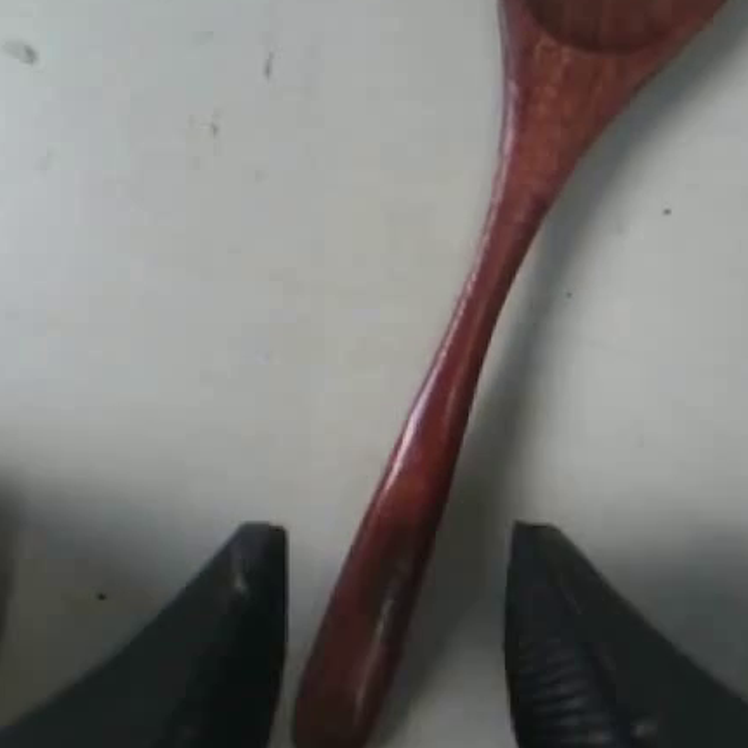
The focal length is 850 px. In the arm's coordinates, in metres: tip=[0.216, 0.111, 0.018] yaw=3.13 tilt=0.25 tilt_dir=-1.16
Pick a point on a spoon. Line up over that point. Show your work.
Spoon: at (587, 37)
Going straight down, the gripper lands at: (411, 537)
Gap right in the image ≈ 0.025 m
Gap up in the image ≈ 0.079 m
Image right, in the arm's axes = (cos(yaw), sin(yaw)) = (cos(3.13), sin(3.13)) = (-1.000, 0.012)
Image up, in the arm's axes = (-sin(yaw), cos(yaw)) = (-0.012, -1.000)
Move = gap right × image right + gap up × image up = 0.025 × (-1.000, 0.012) + 0.079 × (-0.012, -1.000) = (-0.026, -0.079) m
Goal = tip + move = (0.216, 0.111) + (-0.026, -0.079) = (0.190, 0.032) m
Distance to move = √((-0.026)² + (-0.079)²) = 0.083 m
Lined up already (within 0.02 m)? 0.083 ≥ 0.02, so no
